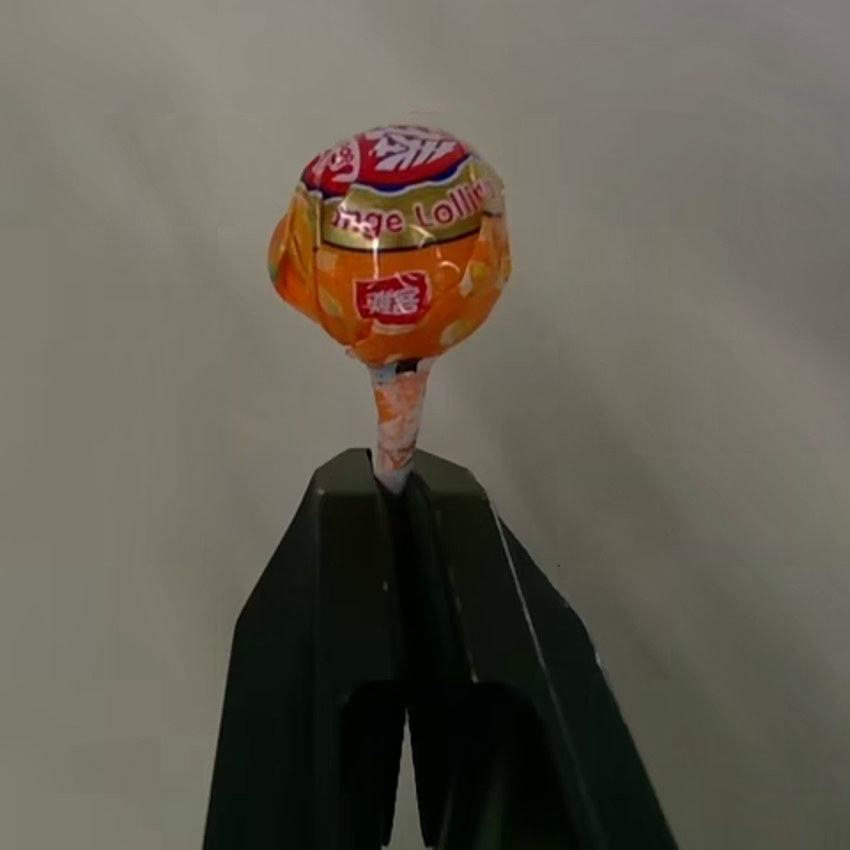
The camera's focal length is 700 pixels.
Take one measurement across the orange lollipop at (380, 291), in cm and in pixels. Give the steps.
Physical size ≈ 2.7 cm
Opposite edges: (272, 237), (468, 336)
Size in the image = sqrt((468 - 272)^2 + (336 - 237)^2) = 220 px
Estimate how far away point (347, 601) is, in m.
0.064
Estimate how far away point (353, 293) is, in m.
0.076
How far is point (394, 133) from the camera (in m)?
0.084
